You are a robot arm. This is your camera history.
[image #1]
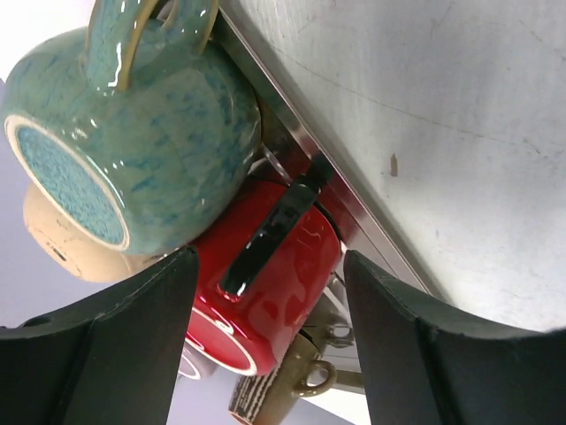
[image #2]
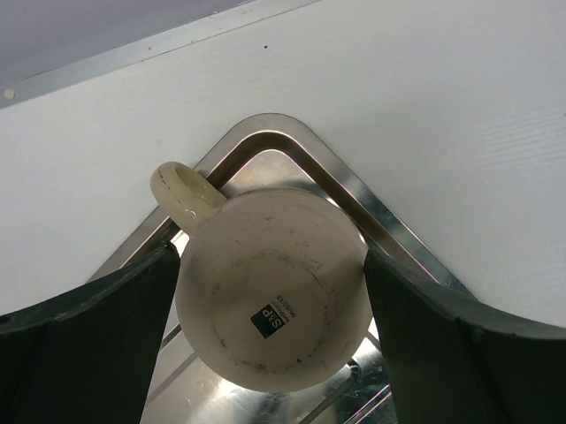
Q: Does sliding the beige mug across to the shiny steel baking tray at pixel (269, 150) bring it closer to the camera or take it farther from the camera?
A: Farther.
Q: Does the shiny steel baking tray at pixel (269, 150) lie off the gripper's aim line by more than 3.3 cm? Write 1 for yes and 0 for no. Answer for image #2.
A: 0
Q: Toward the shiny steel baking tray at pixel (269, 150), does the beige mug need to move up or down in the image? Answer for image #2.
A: Up.
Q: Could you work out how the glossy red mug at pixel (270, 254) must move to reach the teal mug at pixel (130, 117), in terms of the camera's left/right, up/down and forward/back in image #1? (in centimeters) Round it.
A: Left: 5 cm, then up: 5 cm, then back: 4 cm.
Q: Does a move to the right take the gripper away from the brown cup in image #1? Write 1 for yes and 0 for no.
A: 1
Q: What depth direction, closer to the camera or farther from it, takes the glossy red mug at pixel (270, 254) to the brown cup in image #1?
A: Farther.
